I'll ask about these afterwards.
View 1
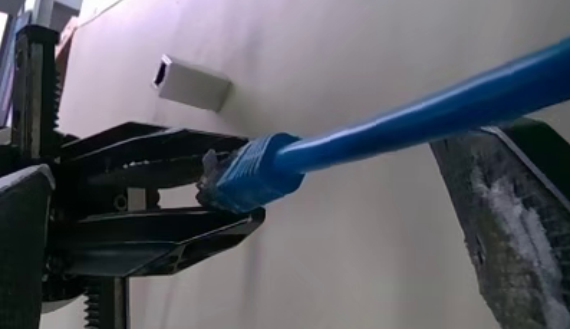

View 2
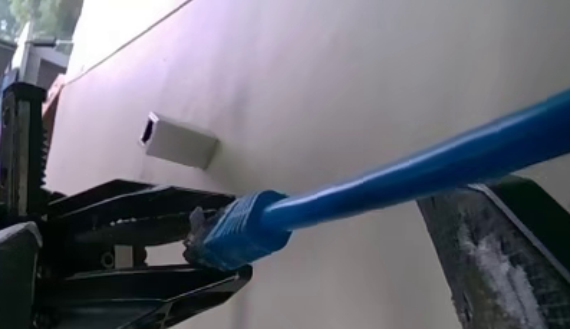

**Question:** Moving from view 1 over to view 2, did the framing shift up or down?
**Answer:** Up

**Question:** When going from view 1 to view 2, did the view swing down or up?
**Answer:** Up

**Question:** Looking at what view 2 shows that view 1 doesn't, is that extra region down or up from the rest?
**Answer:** Up

